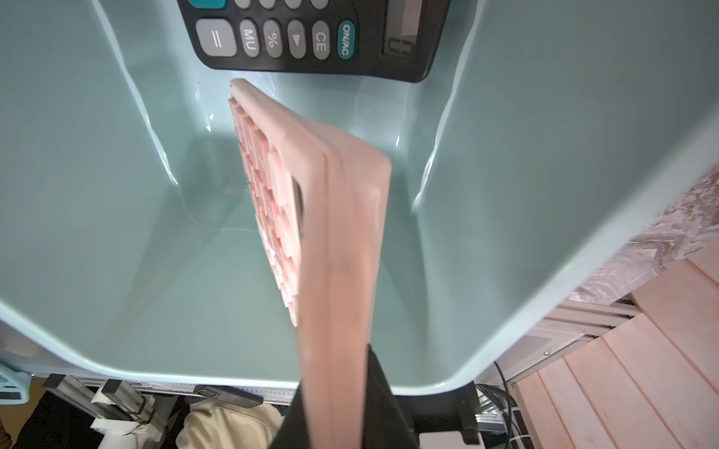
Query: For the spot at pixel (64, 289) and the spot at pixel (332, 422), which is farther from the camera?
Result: The spot at pixel (64, 289)
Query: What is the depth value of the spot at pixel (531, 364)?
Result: Around 19 inches
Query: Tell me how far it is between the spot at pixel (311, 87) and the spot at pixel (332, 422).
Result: Around 7 inches
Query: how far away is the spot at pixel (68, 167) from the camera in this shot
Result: Around 5 inches
